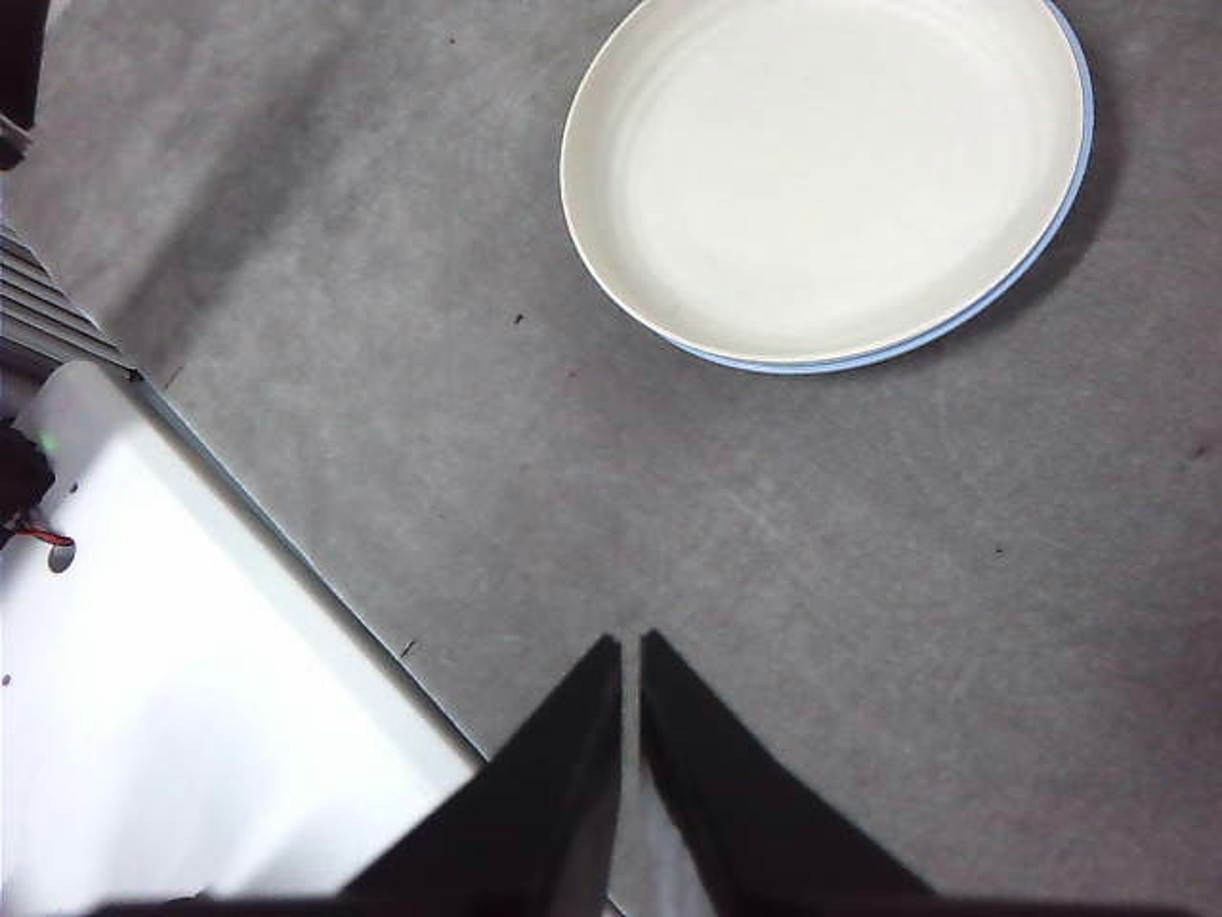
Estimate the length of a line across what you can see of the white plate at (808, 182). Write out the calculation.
Actual size ~ 20.6 cm
Edges: (562, 186), (1077, 186)
Size in pixels = 1077 - 562 = 515 px
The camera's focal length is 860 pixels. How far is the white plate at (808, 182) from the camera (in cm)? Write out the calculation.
Depth = focal length * actual size / size in pixels = 860 * 20.6 / 515 = 34.4 cm
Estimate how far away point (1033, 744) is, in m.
0.284
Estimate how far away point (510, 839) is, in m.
0.073
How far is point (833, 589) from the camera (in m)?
0.320
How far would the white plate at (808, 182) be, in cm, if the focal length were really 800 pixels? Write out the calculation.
Depth = focal length * actual size / size in pixels = 800 * 20.6 / 515 = 32.0 cm
